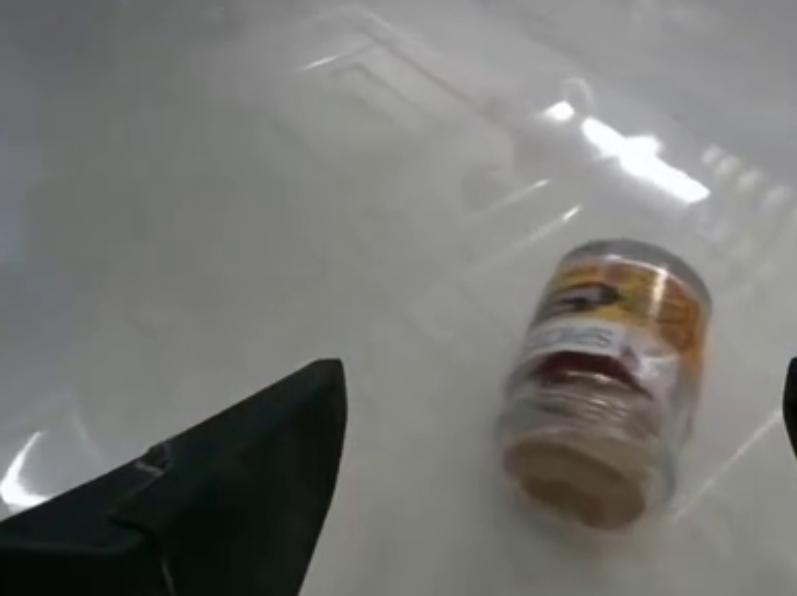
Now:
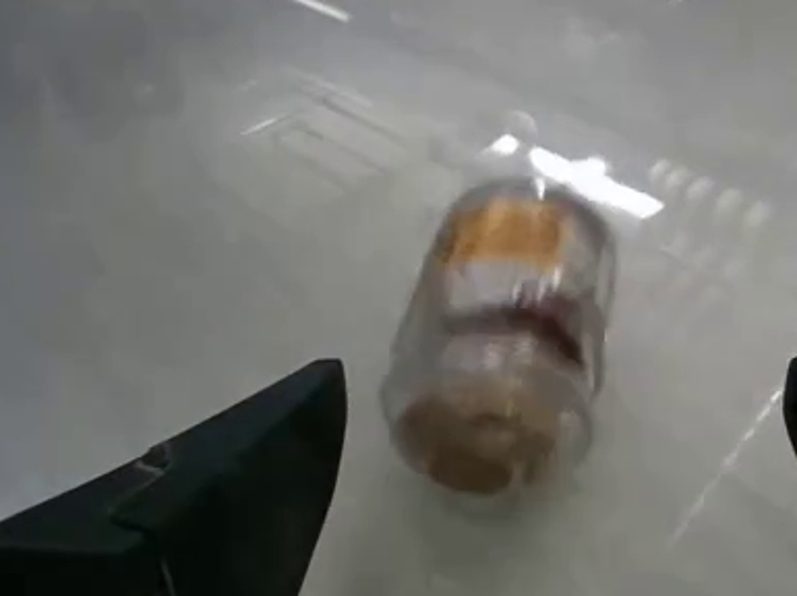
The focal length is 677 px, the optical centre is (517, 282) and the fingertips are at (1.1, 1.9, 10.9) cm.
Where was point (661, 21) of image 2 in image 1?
[721, 13]
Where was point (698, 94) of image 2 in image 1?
[758, 87]
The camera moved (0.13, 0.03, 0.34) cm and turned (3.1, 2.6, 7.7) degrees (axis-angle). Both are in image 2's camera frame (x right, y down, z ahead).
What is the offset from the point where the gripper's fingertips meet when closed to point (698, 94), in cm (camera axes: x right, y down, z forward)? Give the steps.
Same point in image 1: (758, 87)
Lens distortion: small
Without the rotation = (758, 87) rotated by (-3.1, -2.6, -7.7) degrees = (696, 101)
Parallax in y = 101 - 94 = 7 px, too small to triangulate
Depth by eye ≈ 27.1 cm
Right of the camera = (x - centre x) · depth / focal length = (698 - 517) · 27.1 / 677 = 7.2 cm
Down from the camera = (y - centre y) · depth / focal length = (94 - 282) · 27.1 / 677 = -7.5 cm
From the fingertips = (right, down, depth) - fingertips = (7.2, -7.5, 27.1) - (1.1, 1.9, 10.9) = (6.1, -9.4, 16.2) cm
Between the fingers? no
